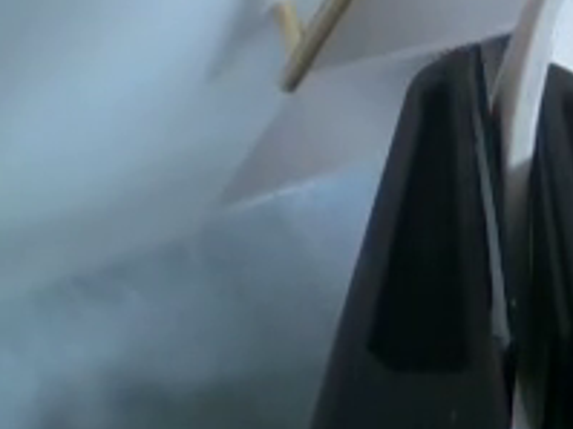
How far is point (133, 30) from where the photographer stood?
1.211ft

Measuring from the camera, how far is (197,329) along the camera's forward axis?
0.947m

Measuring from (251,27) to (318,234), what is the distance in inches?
23.70

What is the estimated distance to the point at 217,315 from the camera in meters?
0.956

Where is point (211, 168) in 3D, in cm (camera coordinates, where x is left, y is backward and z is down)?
(4.7, -64.6, -3.2)

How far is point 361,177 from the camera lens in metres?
1.036

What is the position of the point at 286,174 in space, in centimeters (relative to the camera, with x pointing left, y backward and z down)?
(-0.3, -90.6, -3.9)

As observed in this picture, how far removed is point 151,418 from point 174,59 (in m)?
0.567

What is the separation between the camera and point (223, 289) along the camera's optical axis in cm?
96.3

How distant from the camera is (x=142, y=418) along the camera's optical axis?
0.915 meters

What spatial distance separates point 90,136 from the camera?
0.477 metres

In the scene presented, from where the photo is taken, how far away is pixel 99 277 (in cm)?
93.4

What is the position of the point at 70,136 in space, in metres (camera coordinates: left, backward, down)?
(0.100, -0.465, -0.038)

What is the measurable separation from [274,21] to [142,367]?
0.573 metres

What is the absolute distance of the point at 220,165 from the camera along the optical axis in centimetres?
65.9
